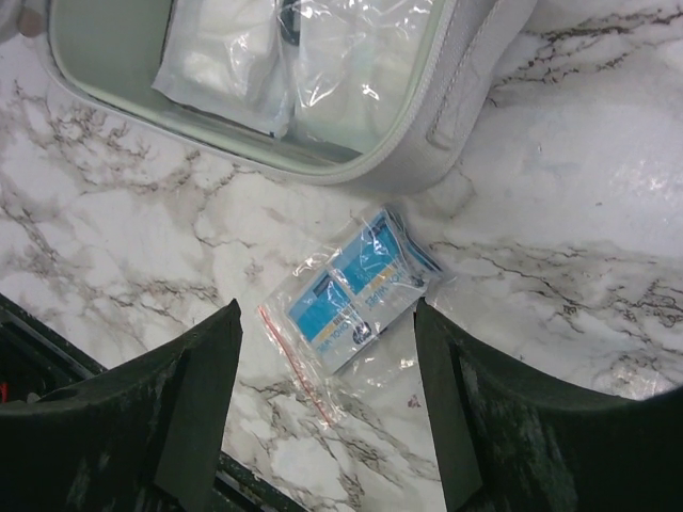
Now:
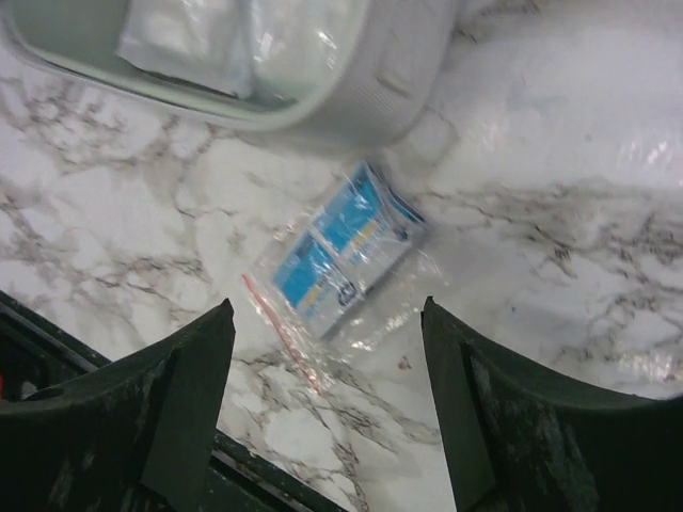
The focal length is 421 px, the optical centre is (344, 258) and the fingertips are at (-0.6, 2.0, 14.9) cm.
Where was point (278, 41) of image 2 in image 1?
[323, 90]
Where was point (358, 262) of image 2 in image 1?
[374, 304]
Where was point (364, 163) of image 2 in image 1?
[383, 211]
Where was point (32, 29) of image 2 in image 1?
[76, 64]
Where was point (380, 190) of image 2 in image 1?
[398, 237]
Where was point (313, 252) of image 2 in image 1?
[330, 291]
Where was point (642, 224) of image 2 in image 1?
[647, 288]
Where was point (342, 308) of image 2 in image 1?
[356, 346]
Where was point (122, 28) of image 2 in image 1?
[159, 63]
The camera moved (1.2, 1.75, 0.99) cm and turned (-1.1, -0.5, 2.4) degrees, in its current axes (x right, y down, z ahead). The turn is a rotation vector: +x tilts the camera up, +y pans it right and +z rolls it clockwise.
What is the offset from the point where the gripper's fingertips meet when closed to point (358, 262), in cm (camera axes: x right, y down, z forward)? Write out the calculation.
Match in image 1: (374, 304)
Lens distortion: small
With the camera's turn undone = (374, 304) rotated by (1.1, 0.5, -2.4) degrees = (379, 294)
Parallax in y = 294 − 262 = 32 px
Pixels from centre = 294 − 258 = 36 px
Depth = (focal length × move down − pixels from centre × move ahead) ÷ parallax = (421 × 1.75 − 36 × 0.99) ÷ 32 = (736.75 − 35.64) ÷ 32 = 701.11 ÷ 32 = 21.9 cm
Right of the camera = (x − centre x) × depth ÷ focal length = (358 − 344) × 21.9 ÷ 421 = 0.7 cm
Down from the camera = (y − centre y) × depth ÷ focal length = (262 − 258) × 21.9 ÷ 421 = 0.2 cm
From the fingertips = (right, down, depth) − fingertips = (0.7, 0.2, 21.9) − (-0.6, 2.0, 14.9) = (1.3, -1.8, 7.0) cm
Between the fingers? no
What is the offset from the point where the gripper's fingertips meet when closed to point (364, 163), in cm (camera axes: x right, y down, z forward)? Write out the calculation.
Match in image 1: (383, 211)
Lens distortion: small
With the camera's turn undone = (383, 211) rotated by (1.1, 0.5, -2.4) degrees = (385, 201)
Parallax in y = 201 − 163 = 38 px
Pixels from centre = 201 − 258 = -57 px
Depth = (focal length × move down − pixels from centre × move ahead) ÷ parallax = (421 × 1.75 − (-57) × 0.99) ÷ 38 = (736.75 − (-56.43)) ÷ 38 = 793.18 ÷ 38 = 20.9 cm
Right of the camera = (x − centre x) × depth ÷ focal length = (364 − 344) × 20.9 ÷ 421 = 1.0 cm
Down from the camera = (y − centre y) × depth ÷ focal length = (163 − 258) × 20.9 ÷ 421 = -4.7 cm
From the fingertips = (right, down, depth) − fingertips = (1.0, -4.7, 20.9) − (-0.6, 2.0, 14.9) = (1.6, -6.7, 6.0) cm
Between the fingers? no
